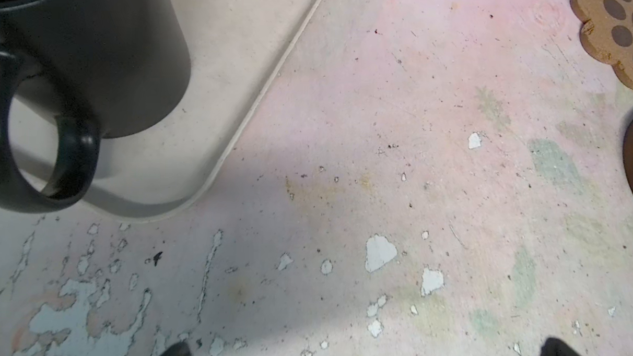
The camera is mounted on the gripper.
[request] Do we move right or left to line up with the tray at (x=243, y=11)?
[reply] left
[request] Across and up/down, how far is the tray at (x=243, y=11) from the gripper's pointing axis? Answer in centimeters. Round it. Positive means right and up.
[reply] -8, 6
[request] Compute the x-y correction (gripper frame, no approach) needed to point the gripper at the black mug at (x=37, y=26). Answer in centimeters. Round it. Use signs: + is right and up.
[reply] -10, 7
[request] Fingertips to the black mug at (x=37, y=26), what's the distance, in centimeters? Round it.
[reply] 13
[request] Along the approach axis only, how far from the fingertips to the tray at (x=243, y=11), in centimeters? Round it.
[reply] 17
